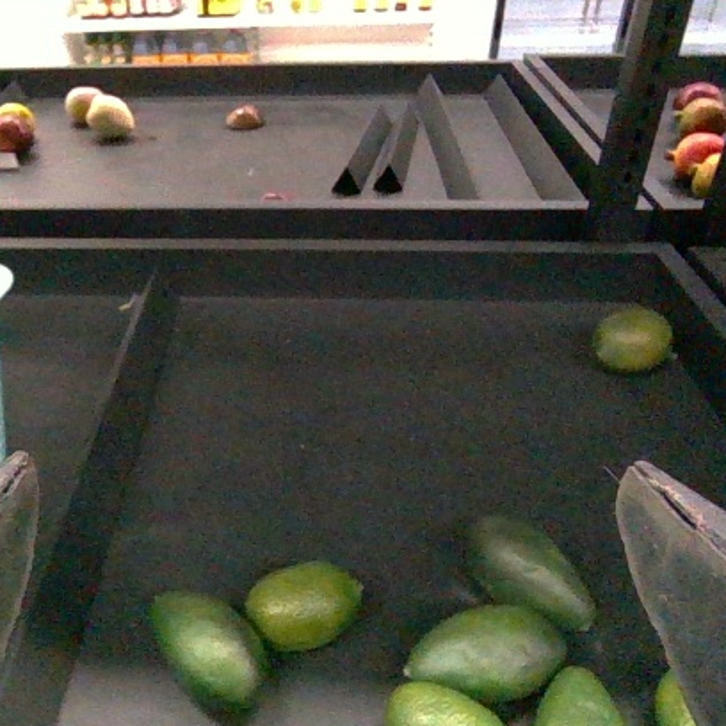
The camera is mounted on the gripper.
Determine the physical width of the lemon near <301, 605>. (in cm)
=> Approx. 7.4 centimetres.
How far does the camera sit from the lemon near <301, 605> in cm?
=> Approx. 49.1 centimetres.
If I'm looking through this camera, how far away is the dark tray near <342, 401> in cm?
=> Approx. 73.7 centimetres.
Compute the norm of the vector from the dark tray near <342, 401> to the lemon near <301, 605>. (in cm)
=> Approx. 27.7 centimetres.
